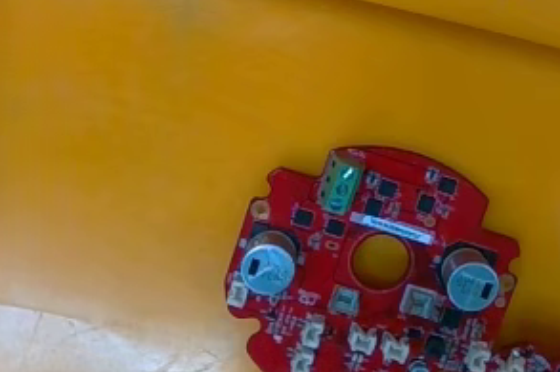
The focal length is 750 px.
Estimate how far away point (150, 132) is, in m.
0.24
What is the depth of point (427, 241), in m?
0.24
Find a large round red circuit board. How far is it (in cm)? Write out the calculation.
Position in the image: (331, 336)
Opposite edges: (240, 237), (499, 323)
Size in the image = √((499 − 240)² + (323 − 237)²) = 273 px
Real size ≈ 9.1 cm
Depth = focal length × real size / size in the image = 750 × 9.1 / 273 = 25.0 cm
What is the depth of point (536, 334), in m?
0.26
